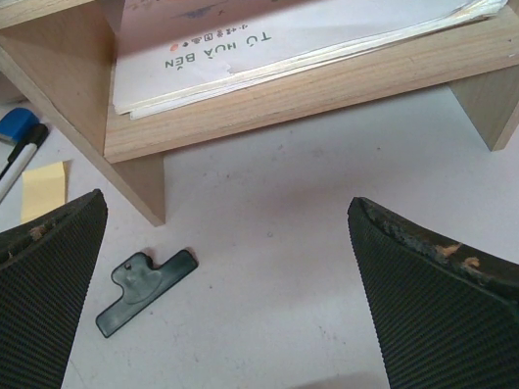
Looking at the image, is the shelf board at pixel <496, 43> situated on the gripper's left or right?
Right

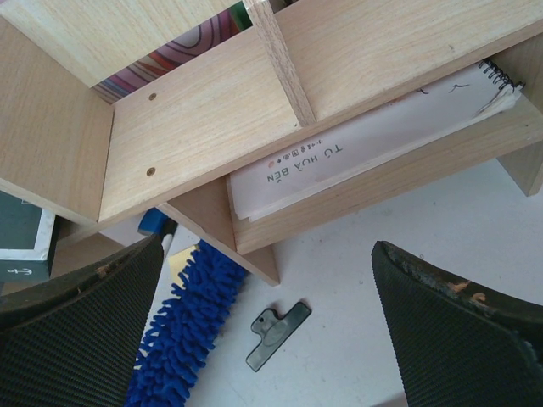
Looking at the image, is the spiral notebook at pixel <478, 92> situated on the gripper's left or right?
Right

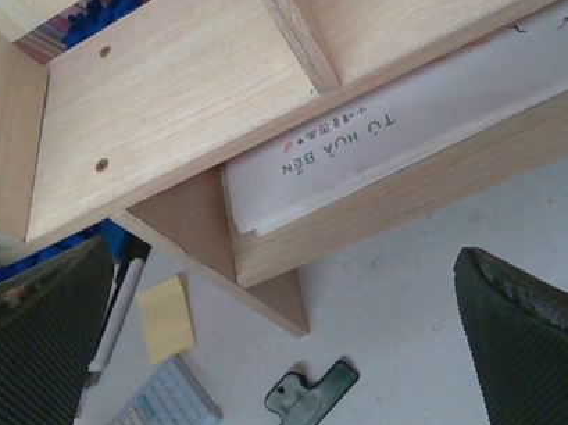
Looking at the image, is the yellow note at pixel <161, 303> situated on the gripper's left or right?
Left

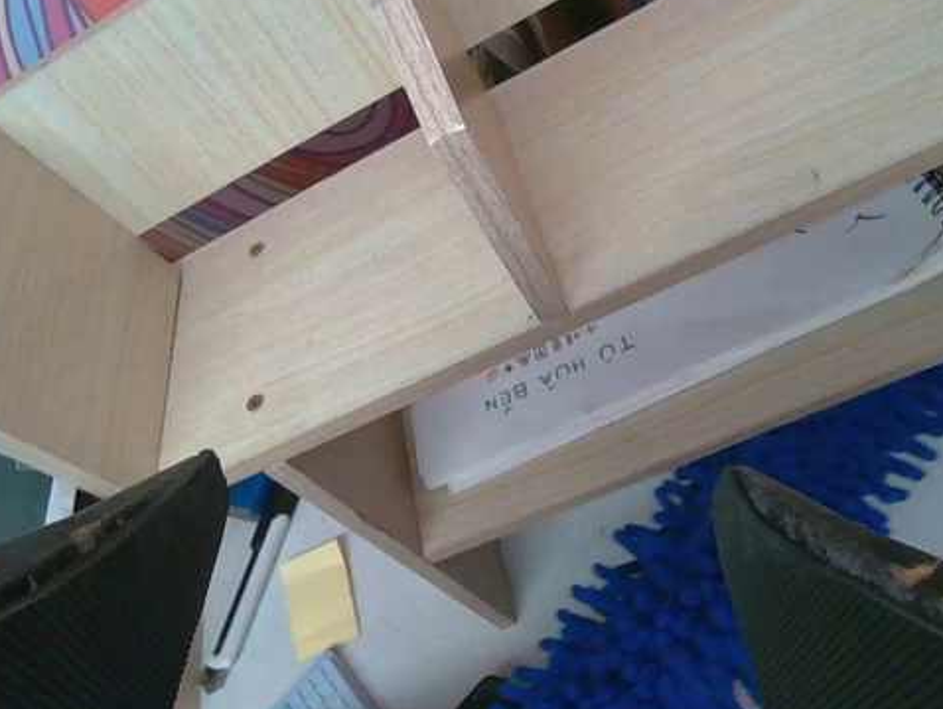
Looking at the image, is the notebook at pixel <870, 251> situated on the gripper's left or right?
Right

